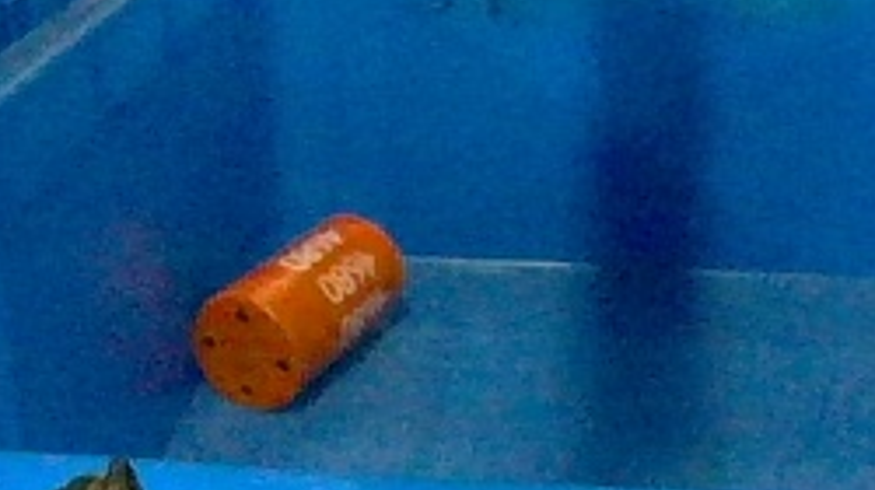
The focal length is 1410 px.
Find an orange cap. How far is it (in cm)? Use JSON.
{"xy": [299, 306], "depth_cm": 49.8}
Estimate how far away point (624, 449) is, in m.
0.496
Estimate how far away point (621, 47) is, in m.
0.578
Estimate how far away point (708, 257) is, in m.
0.607
